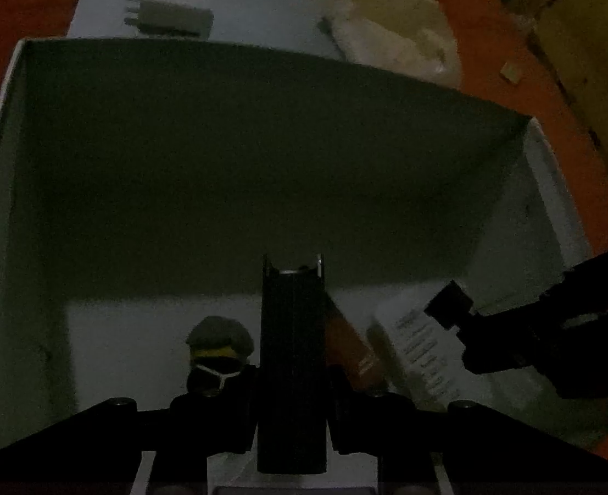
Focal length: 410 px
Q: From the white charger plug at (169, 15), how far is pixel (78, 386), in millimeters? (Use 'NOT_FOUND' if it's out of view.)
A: 306 millimeters
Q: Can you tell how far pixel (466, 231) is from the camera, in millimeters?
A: 356 millimeters
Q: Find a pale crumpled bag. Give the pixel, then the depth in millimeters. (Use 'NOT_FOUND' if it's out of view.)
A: (392, 30), 348 millimeters
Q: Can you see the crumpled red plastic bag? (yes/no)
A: no
